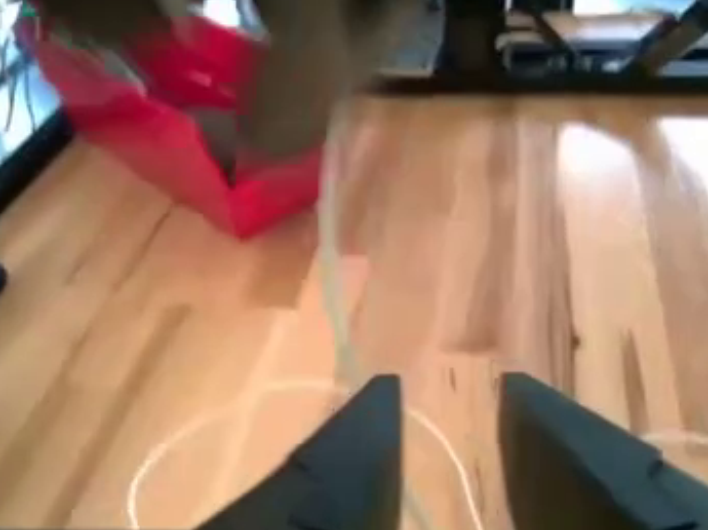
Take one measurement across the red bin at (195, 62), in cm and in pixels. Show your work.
True size ≈ 13.8 cm
Edges: (131, 168), (223, 26)
Size in the image = √((223 − 131)² + (168 − 26)²) = 169 px
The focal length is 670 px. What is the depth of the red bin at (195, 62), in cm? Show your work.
Depth = focal length × true size ÷ size in the image = 670 × 13.8 ÷ 169 = 54.7 cm
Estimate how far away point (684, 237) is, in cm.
44.1
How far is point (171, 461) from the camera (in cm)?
34.8
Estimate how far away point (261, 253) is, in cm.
46.6
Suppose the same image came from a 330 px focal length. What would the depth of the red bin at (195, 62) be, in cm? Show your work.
Depth = focal length × true size ÷ size in the image = 330 × 13.8 ÷ 169 = 26.9 cm
